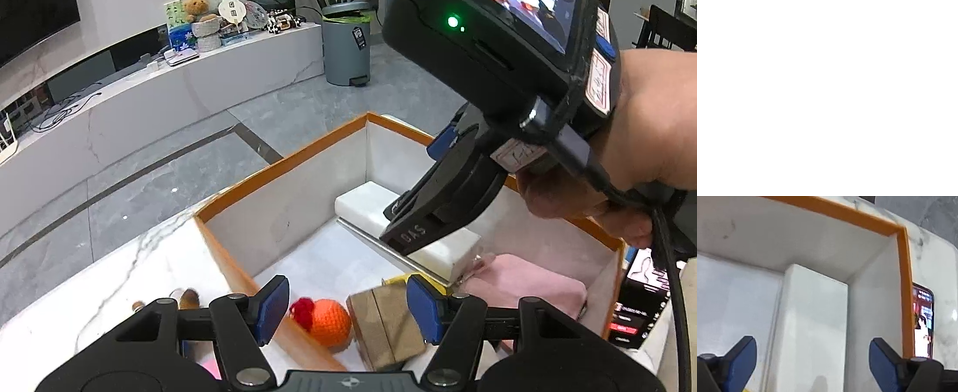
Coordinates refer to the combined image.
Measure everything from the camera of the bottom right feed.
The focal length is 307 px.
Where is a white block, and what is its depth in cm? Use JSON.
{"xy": [812, 335], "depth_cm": 25.1}
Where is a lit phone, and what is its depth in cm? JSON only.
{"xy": [924, 319], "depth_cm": 32.9}
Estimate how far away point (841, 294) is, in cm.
27.9
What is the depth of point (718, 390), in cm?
7.5
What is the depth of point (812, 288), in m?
0.270
